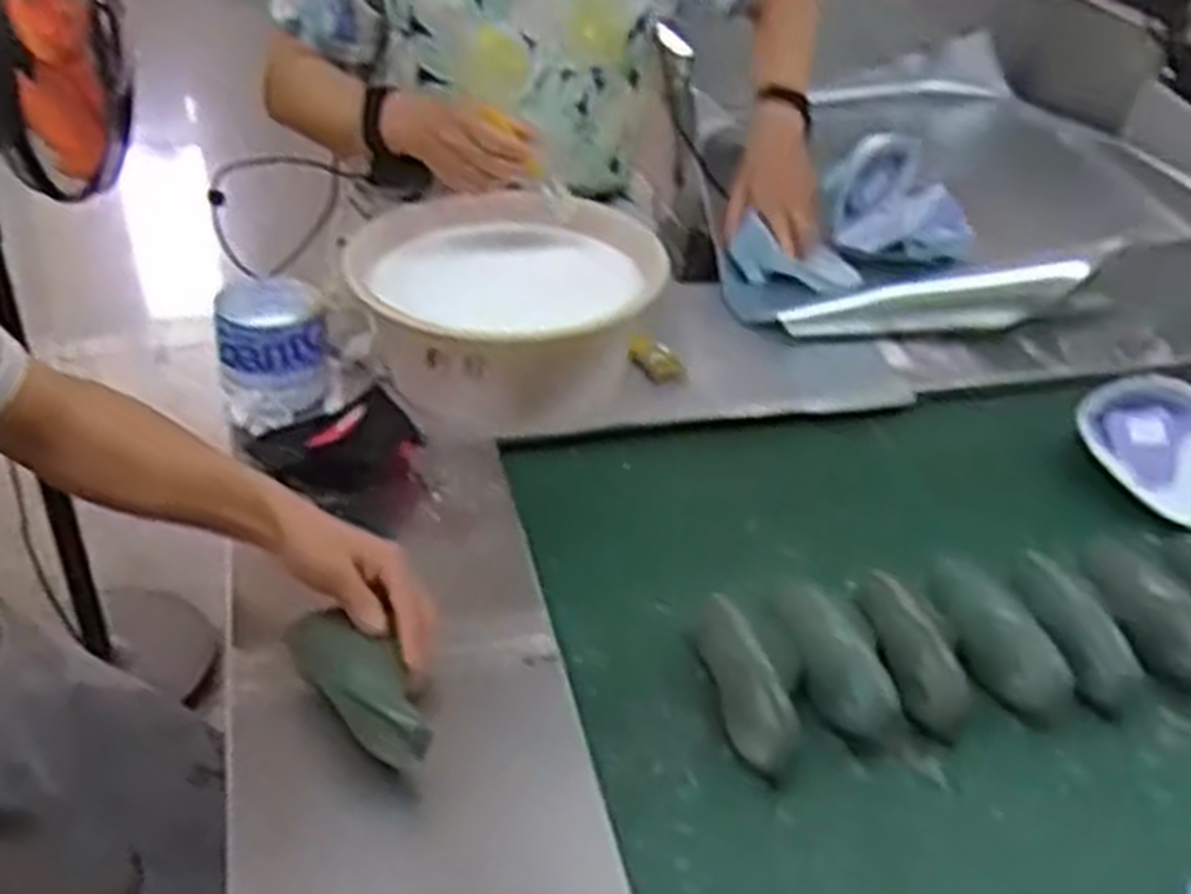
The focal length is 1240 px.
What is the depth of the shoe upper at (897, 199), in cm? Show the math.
Opposite edges: (824, 209), (964, 210)
Real span ~ 16.3 cm
Span in the image = sqrt((964 - 824)**2 + (210 - 209)**2) = 140 px
Depth = focal length * real span / span in the image = 1240 * 16.3 / 140 = 144.4 cm
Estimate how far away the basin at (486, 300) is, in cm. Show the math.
Opposite edges: (341, 277), (670, 277)
Real span ~ 32.5 cm
Span in the image = 670 - 341 = 329 px
Depth = focal length * real span / span in the image = 1240 * 32.5 / 329 = 122.5 cm
